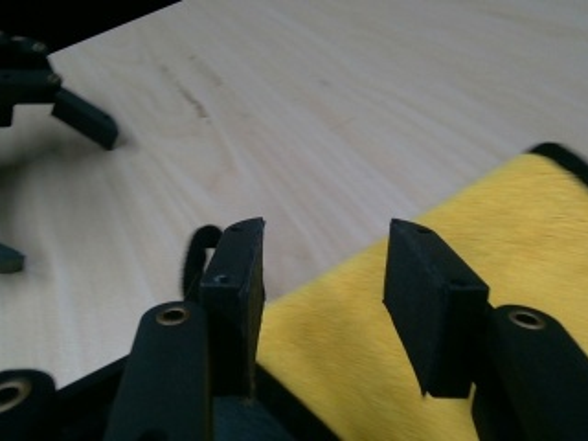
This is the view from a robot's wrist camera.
Depth reading at the spot at (407, 274)?
A. 4.6 centimeters
B. 17.5 centimeters
C. 9.0 centimeters
D. 34.1 centimeters
Answer: C
how far away is the spot at (478, 74) from the camera in this shot
A. 41.2 centimeters
B. 66.3 centimeters
C. 25.7 centimeters
D. 16.0 centimeters
Answer: C
Checking: how far is the spot at (217, 101) from my camera right now?
A. 27.8 centimeters
B. 3.1 centimeters
C. 6.5 centimeters
D. 13.4 centimeters
Answer: A
For this image, is the spot at (326, 416) less than 30 centimeters away from the camera?
A. Yes
B. No
Answer: A
What's the camera depth reading for the spot at (113, 223)?
A. 22.0 centimeters
B. 12.3 centimeters
C. 39.3 centimeters
D. 70.4 centimeters
Answer: A
